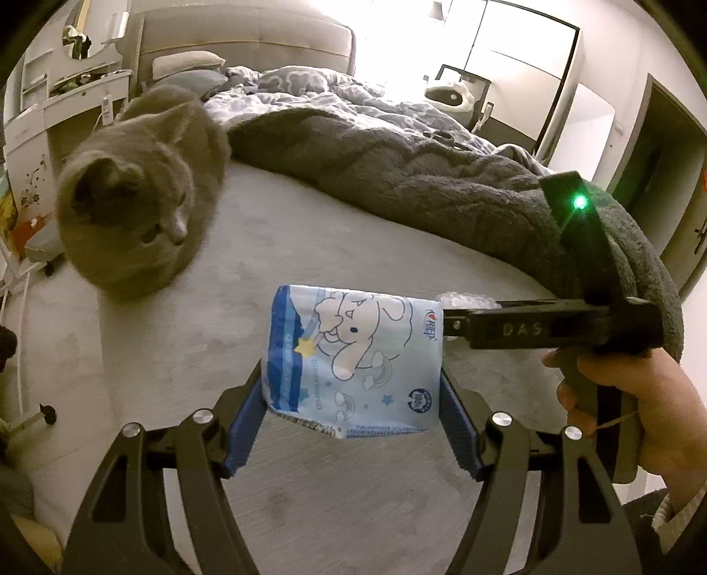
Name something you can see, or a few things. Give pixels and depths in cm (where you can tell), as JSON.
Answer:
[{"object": "blue packet", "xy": [354, 363], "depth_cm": 10.2}, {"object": "patterned duvet", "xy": [309, 95]}, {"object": "green light", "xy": [578, 202]}, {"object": "grey cat", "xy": [142, 195], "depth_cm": 11.0}, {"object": "bed", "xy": [309, 248], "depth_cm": 26.1}]

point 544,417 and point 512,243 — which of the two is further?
point 512,243

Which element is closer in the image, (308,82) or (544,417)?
(544,417)

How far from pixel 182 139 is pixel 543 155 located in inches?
88.28

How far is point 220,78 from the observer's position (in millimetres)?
754

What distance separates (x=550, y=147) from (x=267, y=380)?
2.371 m

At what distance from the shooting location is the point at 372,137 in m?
0.318

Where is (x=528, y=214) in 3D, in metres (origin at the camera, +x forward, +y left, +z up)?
(0.274, -0.219, 0.098)

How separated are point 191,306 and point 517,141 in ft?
7.190

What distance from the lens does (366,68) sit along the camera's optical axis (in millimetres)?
1601

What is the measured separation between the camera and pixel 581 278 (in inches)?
4.34

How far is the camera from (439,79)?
1538mm

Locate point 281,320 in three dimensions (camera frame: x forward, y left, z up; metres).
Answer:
(0.103, 0.027, -0.011)

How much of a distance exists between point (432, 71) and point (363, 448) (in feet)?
7.834

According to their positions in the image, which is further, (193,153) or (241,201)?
(241,201)

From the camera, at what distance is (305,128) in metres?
0.338

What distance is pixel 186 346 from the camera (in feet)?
0.534

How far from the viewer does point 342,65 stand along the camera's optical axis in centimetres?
144.4
